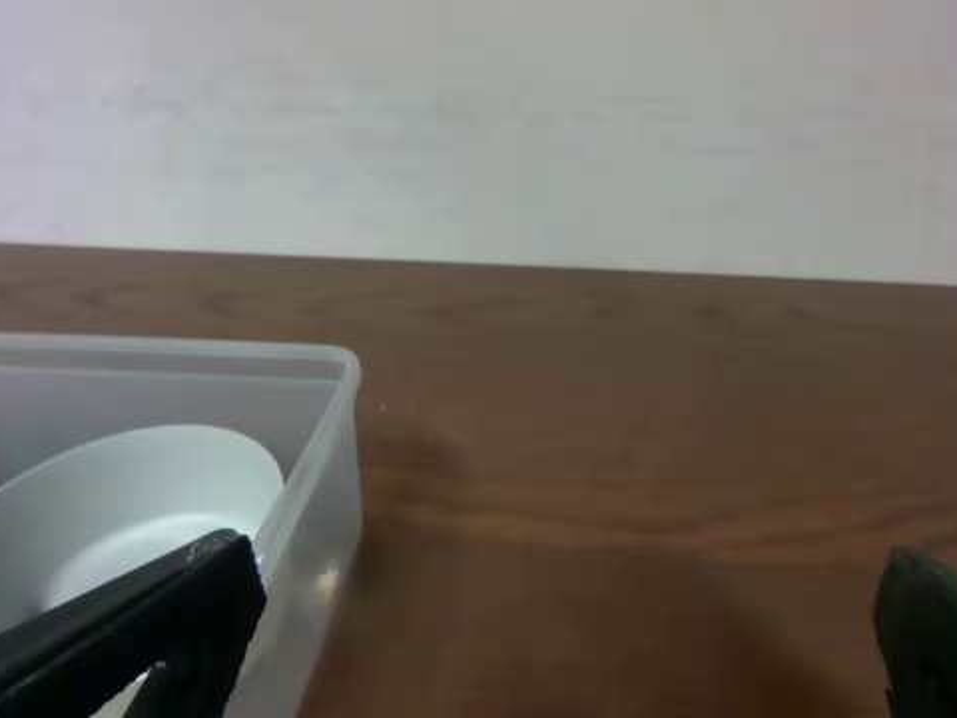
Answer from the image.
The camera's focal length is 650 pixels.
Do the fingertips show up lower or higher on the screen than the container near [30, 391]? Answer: Lower.
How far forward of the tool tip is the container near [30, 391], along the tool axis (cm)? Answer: 19.2 centimetres.
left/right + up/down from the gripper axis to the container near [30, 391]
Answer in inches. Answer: Left by 9.8 inches and down by 2.7 inches.
